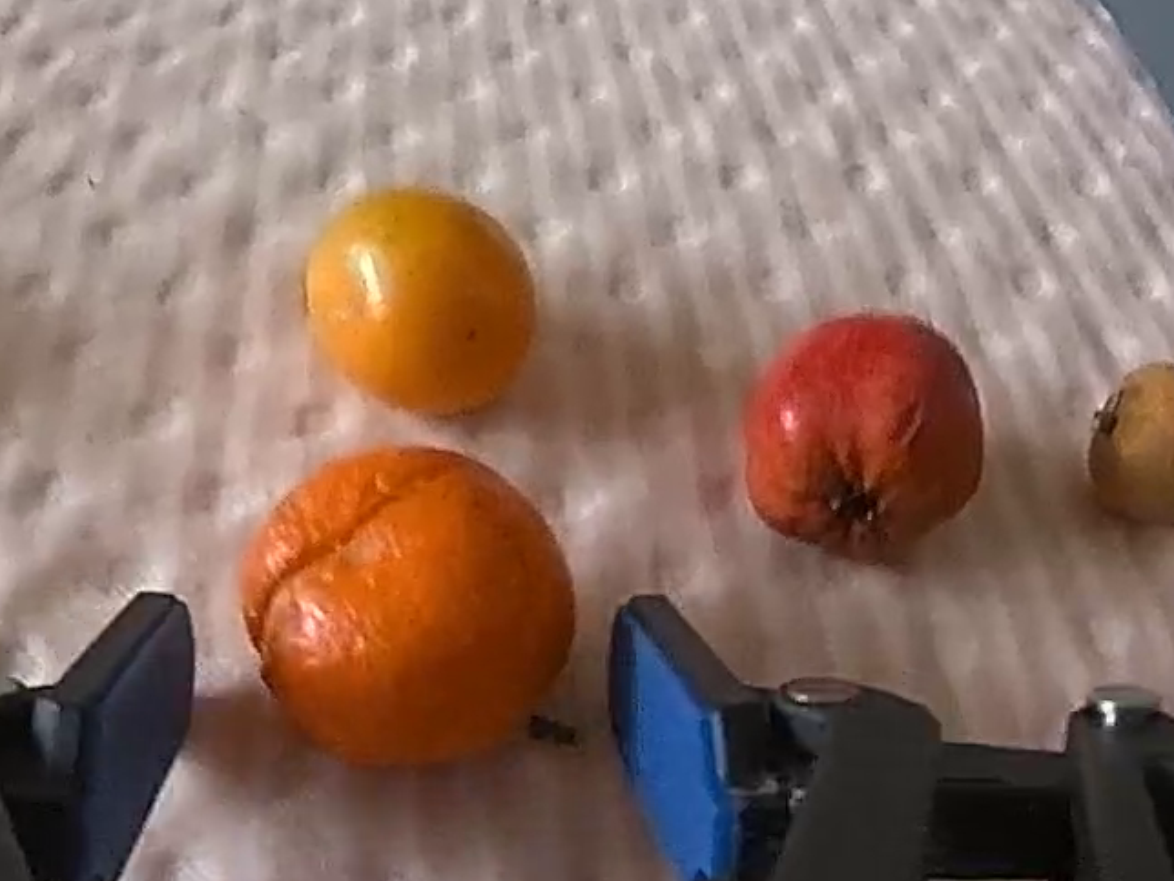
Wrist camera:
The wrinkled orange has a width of 3.8 centimeters.
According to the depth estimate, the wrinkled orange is 14.6 centimeters from the camera.
